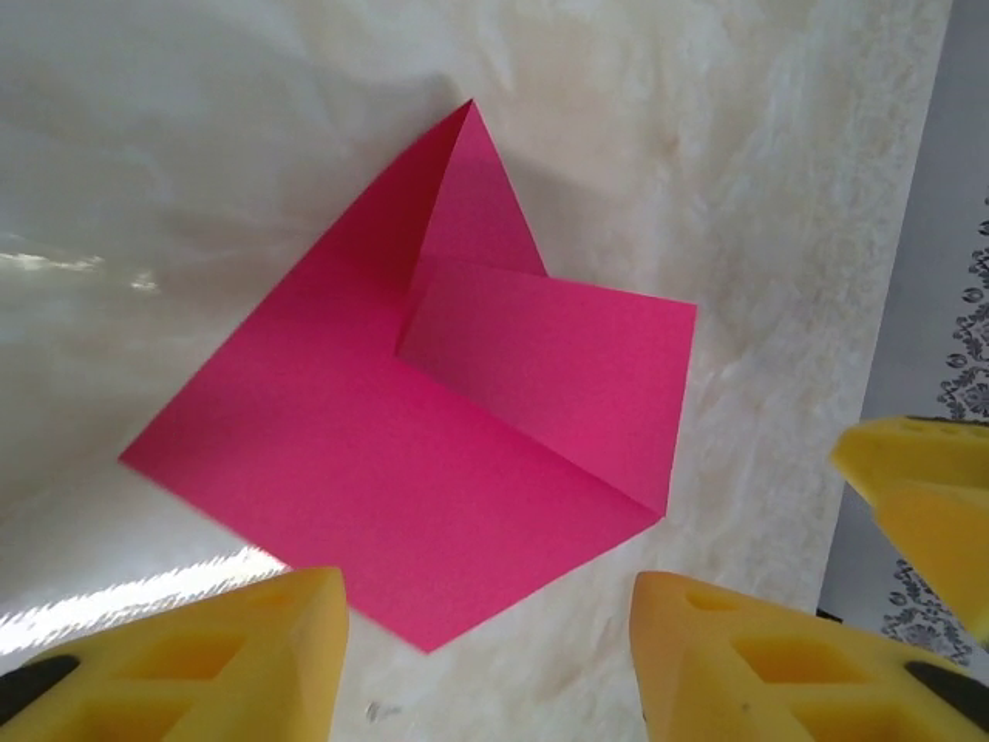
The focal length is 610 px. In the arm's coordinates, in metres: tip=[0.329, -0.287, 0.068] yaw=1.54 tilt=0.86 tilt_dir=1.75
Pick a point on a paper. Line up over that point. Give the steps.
Paper: at (418, 433)
Spot straight below the gripper: (305, 493)
Offset right in the image ~ 0.029 m
Offset up in the image ~ 0.006 m
Image right, in the arm's axes = (cos(yaw), sin(yaw)) = (cos(1.54), sin(1.54)) = (0.031, 1.000)
Image up, in the arm's axes = (-sin(yaw), cos(yaw)) = (-1.000, 0.031)
Move = offset right * image right + offset up * image up = 0.029 * (0.031, 1.000) + 0.006 * (-1.000, 0.031) = (-0.005, 0.029) m
Goal = tip + move = (0.329, -0.287) + (-0.005, 0.029) = (0.324, -0.258) m
Length of the move = sqrt((-0.005)**2 + 0.029**2) = 0.029 m
Lined up before the move (within 0.02 m)? 0.029 >= 0.02, so no
